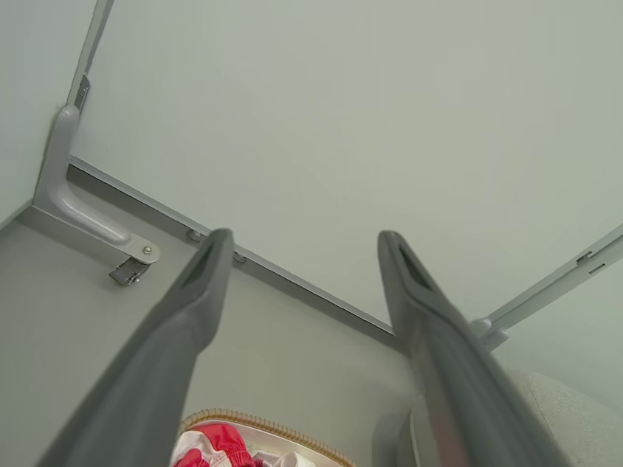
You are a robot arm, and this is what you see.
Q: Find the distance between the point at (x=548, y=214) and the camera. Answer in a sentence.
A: In this image, the depth of the point at (x=548, y=214) is roughly 0.703 metres.
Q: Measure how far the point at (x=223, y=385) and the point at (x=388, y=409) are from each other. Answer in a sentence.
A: The distance from the point at (x=223, y=385) to the point at (x=388, y=409) is 0.402 metres.
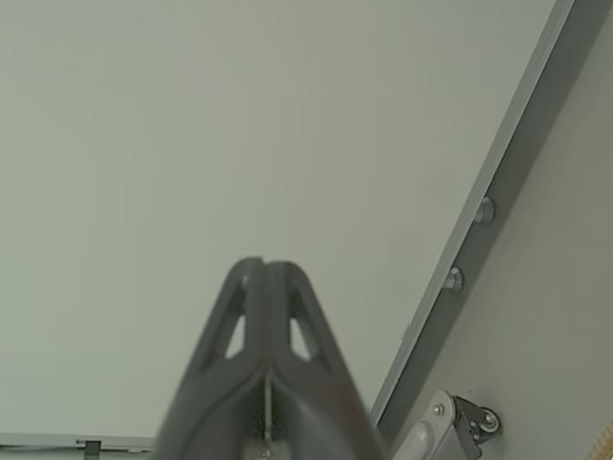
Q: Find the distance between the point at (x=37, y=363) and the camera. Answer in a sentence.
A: In this image, the depth of the point at (x=37, y=363) is roughly 0.777 metres.
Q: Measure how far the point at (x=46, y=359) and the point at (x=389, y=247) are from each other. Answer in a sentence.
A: The distance from the point at (x=46, y=359) to the point at (x=389, y=247) is 0.460 metres.
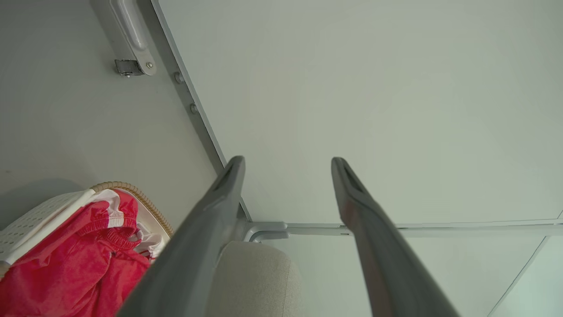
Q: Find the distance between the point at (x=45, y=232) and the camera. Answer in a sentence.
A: In this image, the depth of the point at (x=45, y=232) is roughly 0.231 metres.
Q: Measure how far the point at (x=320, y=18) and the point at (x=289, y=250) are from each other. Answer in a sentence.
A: The distance from the point at (x=320, y=18) to the point at (x=289, y=250) is 0.981 metres.
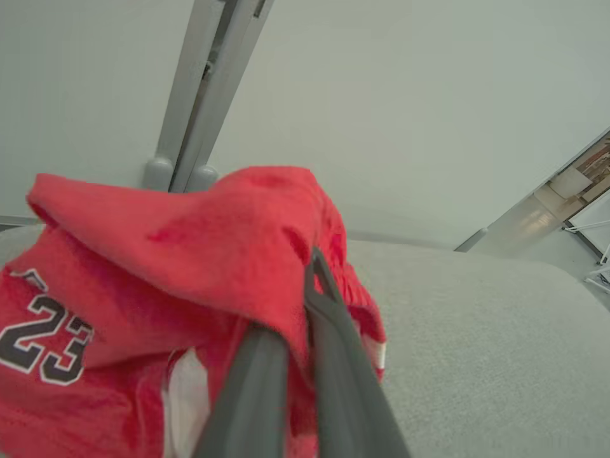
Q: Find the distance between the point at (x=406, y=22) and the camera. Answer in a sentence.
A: In this image, the depth of the point at (x=406, y=22) is roughly 0.443 metres.
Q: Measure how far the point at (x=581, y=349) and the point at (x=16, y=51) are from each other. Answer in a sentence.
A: The distance from the point at (x=581, y=349) to the point at (x=16, y=51) is 0.781 metres.
